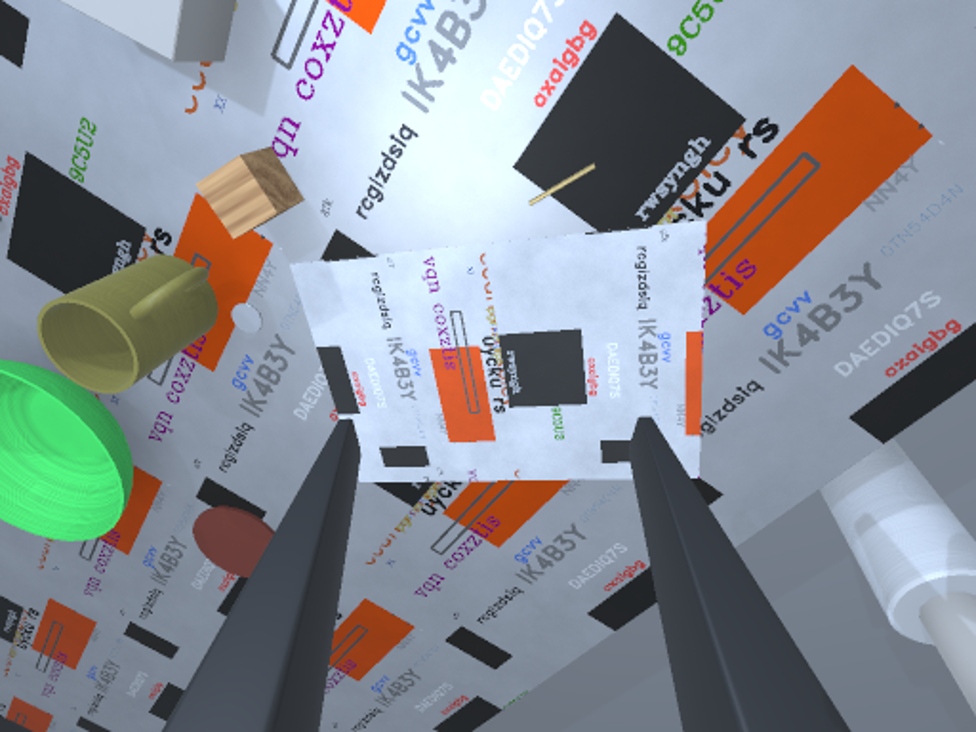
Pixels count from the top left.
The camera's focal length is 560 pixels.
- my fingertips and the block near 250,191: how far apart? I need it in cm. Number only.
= 29.7
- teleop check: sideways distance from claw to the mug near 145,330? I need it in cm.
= left: 23.0
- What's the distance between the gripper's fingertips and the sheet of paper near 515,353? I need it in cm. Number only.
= 29.0
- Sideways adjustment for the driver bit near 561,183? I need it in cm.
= right: 4.8
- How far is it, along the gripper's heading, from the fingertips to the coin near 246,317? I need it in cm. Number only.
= 26.0
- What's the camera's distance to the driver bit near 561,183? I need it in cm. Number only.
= 36.1
